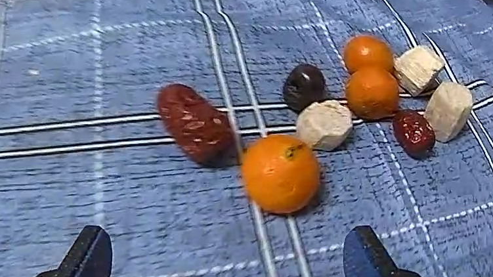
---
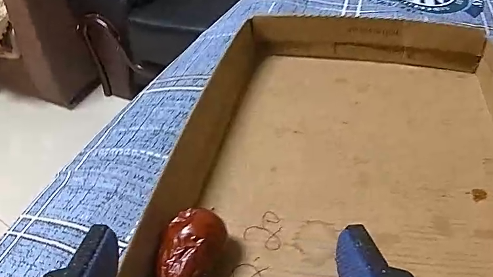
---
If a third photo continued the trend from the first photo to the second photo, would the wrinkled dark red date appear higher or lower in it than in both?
lower
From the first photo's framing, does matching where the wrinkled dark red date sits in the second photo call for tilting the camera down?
no
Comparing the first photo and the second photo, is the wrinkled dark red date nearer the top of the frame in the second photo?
no
